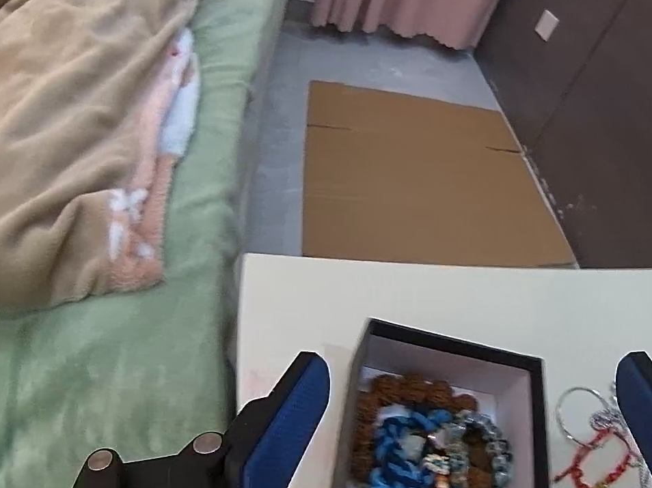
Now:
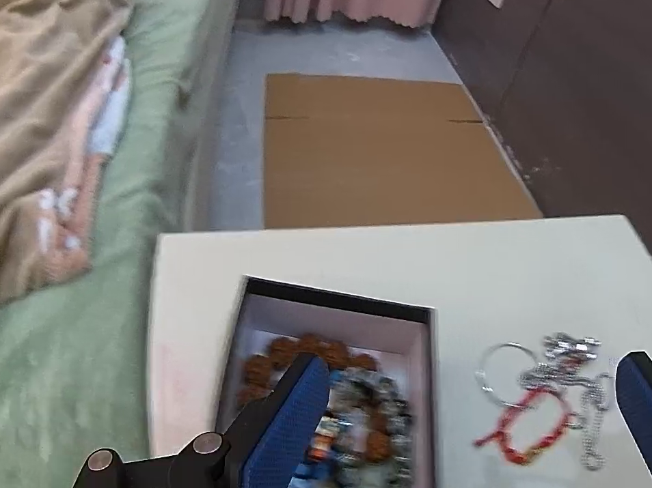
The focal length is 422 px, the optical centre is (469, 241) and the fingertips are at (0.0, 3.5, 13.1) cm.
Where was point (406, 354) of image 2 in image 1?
[500, 396]
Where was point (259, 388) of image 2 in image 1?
[365, 425]
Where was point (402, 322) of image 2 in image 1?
[508, 368]
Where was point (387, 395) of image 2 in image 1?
[494, 435]
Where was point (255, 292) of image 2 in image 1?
[375, 333]
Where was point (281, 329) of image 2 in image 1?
[389, 368]
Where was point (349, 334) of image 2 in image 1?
[452, 374]
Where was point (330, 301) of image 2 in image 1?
[443, 345]
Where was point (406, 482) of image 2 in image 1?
out of view
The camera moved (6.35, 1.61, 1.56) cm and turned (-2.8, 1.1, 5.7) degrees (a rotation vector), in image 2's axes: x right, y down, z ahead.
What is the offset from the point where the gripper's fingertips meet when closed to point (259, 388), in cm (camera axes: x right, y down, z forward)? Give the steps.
In image 1: (365, 425)
Lens distortion: too large to triangulate
Estimated depth ≈ 20.0 cm
Right of the camera ≈ -11.5 cm
Down from the camera ≈ 8.0 cm
From the fingertips = (right, down, depth) - fingertips = (-11.5, 8.0, 20.0) - (0.0, 3.5, 13.1) = (-11.5, 4.5, 6.9) cm
Between the fingers? no
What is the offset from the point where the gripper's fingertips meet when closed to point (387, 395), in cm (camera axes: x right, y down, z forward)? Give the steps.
In image 1: (494, 435)
Lens distortion: too large to triangulate
Estimated depth ≈ 21.2 cm
Right of the camera ≈ -4.4 cm
Down from the camera ≈ 8.2 cm
From the fingertips = (right, down, depth) - fingertips = (-4.4, 8.2, 21.2) - (0.0, 3.5, 13.1) = (-4.4, 4.7, 8.1) cm
Between the fingers? no
